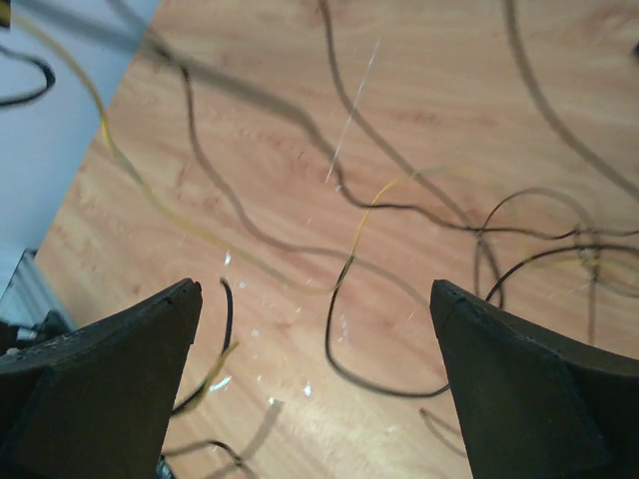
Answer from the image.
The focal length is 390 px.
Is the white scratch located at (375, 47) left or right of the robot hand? right
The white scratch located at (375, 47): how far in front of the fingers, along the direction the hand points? 344 mm
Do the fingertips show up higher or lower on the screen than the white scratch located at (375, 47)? lower
